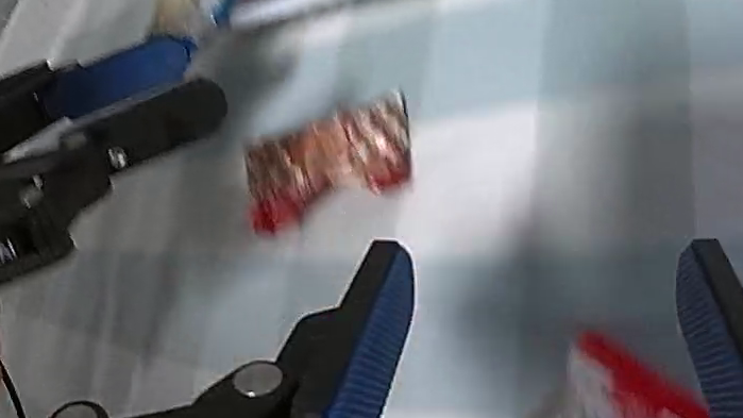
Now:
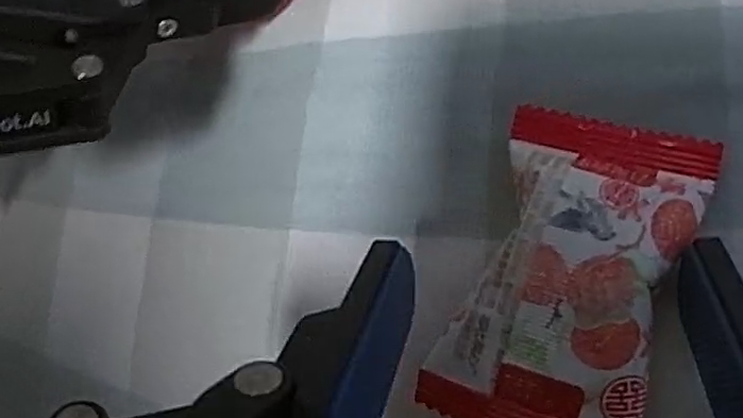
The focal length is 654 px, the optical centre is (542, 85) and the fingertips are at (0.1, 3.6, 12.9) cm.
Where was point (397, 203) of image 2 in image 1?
[444, 391]
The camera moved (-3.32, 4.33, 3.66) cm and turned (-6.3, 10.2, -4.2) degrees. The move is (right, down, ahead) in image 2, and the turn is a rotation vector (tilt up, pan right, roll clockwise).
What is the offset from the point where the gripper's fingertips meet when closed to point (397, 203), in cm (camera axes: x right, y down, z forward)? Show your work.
In image 1: (444, 391)
Lens distortion: too large to triangulate
Depth: about 14.6 cm
Right of the camera: about -3.4 cm
Down from the camera: about 2.7 cm
Offset = (right, down, depth) - fingertips = (-3.4, 2.7, 14.6) - (0.1, 3.6, 12.9) = (-3.5, -0.9, 1.7) cm
Is that point where the fingertips would close? no
